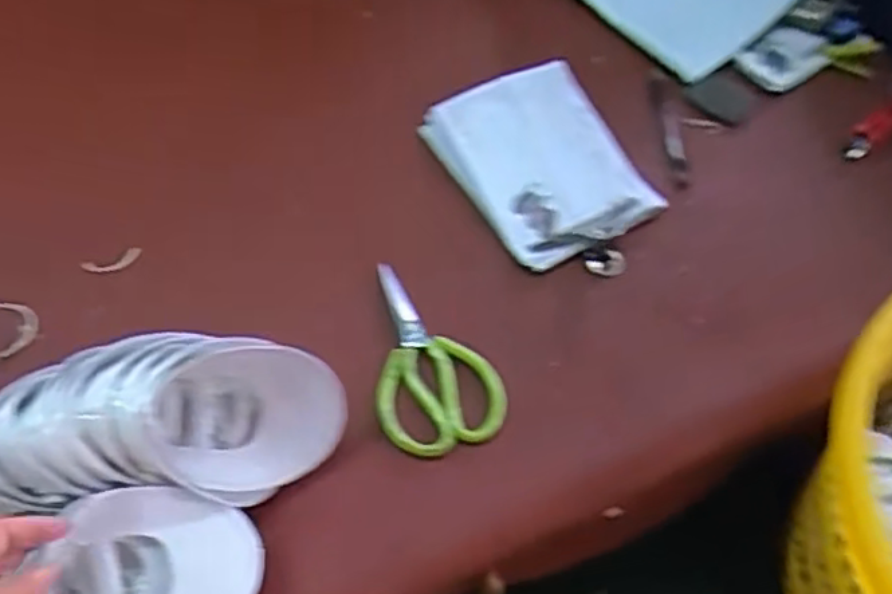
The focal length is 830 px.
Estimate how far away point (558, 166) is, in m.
0.786
